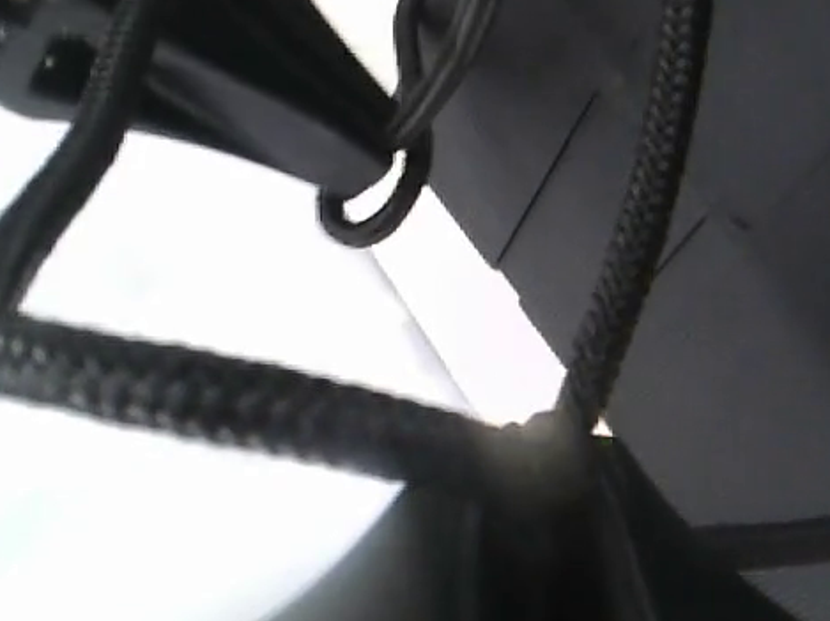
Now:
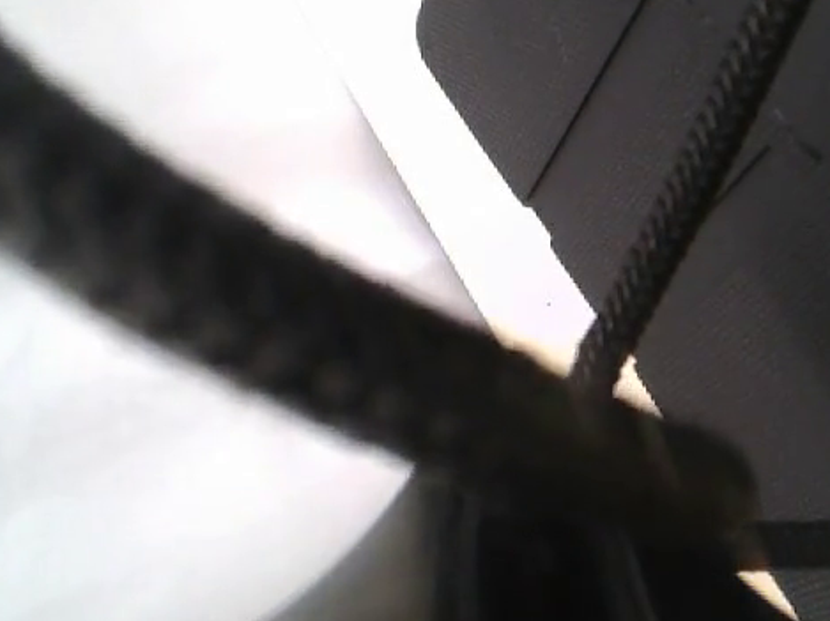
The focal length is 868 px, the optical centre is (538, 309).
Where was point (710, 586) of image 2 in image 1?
on the gripper
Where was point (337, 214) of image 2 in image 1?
[311, 281]
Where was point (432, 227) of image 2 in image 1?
[402, 289]
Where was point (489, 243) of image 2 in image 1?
[457, 302]
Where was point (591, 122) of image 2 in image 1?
[552, 198]
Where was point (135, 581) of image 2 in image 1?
out of view
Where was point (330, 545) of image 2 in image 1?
hidden
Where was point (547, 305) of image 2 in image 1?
[514, 359]
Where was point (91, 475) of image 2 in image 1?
[81, 539]
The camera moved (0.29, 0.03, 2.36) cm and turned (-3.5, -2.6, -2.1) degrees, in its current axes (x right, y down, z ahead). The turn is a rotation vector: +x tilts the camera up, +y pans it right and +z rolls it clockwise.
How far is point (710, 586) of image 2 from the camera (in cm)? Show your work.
Match in image 1: it moves with the camera, so can't triangulate
Depth by eye ≈ 7.9 cm
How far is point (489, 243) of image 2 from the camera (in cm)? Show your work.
Match in image 1: (457, 302)
Lens distortion: small
With the camera's turn undone = (457, 302) rotated by (3.5, 2.6, 2.1) degrees = (498, 247)
Disparity in x = 498 - 489 = 9 px, too small to triangulate
Depth by eye ≈ 37.1 cm
